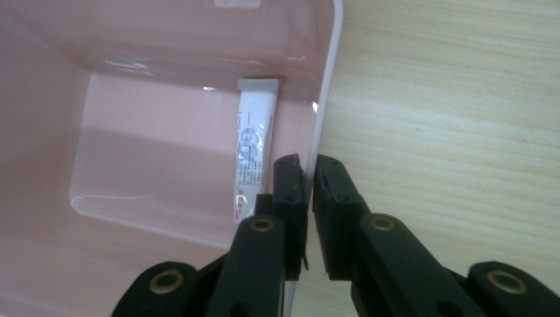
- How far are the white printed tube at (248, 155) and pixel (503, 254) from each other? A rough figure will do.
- 19 centimeters.
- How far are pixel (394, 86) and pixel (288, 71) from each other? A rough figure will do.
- 8 centimeters.
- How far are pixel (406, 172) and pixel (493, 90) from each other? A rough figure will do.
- 8 centimeters.
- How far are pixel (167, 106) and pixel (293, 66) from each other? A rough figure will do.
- 11 centimeters.
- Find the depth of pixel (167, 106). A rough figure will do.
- 23 centimeters.
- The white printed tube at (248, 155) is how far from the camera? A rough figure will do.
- 21 centimeters.
